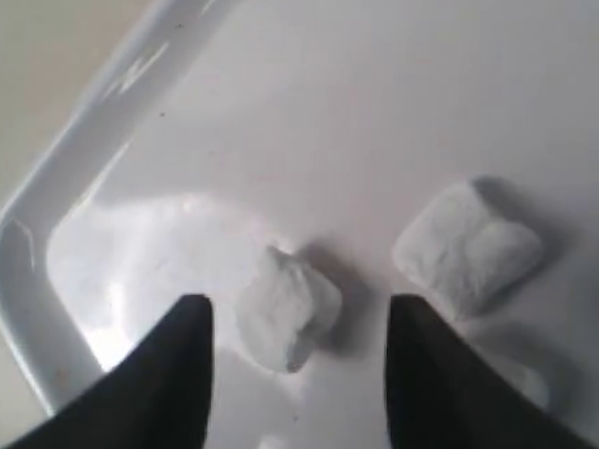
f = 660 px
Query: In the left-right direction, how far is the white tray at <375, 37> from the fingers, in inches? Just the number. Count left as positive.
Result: -0.8
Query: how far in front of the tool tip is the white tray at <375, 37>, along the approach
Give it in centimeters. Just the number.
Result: 7.8
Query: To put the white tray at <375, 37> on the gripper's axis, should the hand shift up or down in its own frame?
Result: up
